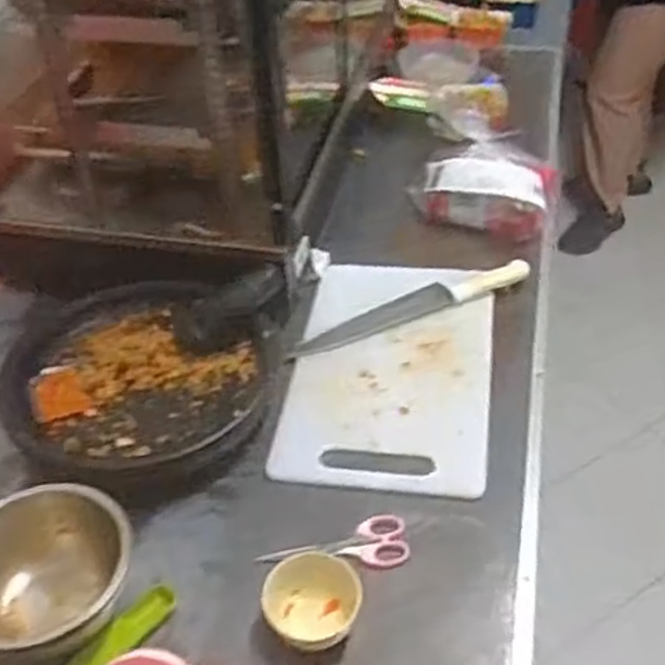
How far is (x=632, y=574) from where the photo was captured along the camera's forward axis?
2.003 metres

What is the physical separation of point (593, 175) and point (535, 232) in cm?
141.8

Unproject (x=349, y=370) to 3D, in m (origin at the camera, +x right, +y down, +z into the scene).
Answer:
(0.022, 0.049, 1.072)

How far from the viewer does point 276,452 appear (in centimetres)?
97.0

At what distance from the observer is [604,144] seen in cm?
249.5

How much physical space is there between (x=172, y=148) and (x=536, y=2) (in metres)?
1.268

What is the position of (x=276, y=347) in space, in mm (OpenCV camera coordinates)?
(-71, 18, 1052)

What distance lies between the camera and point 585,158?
2.530 m

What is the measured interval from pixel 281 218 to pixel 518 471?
0.429 m

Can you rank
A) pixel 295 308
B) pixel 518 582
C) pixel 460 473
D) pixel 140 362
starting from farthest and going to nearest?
pixel 295 308 → pixel 140 362 → pixel 460 473 → pixel 518 582

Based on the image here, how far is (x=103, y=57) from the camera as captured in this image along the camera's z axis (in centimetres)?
105.7

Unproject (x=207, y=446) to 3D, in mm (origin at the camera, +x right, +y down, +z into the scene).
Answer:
(-145, 132, 971)

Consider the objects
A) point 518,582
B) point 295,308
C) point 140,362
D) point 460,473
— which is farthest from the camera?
point 295,308

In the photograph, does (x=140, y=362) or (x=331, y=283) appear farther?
(x=331, y=283)

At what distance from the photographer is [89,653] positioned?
803mm

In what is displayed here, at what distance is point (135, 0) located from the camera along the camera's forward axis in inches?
36.70

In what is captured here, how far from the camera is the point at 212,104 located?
1.010 metres

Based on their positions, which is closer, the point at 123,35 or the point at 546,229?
the point at 123,35

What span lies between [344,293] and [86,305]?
358mm

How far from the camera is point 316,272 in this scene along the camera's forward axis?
1222 mm

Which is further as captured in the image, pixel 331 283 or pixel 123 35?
pixel 331 283

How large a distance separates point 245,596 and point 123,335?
40.1cm

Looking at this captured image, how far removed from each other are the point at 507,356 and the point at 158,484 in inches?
18.17
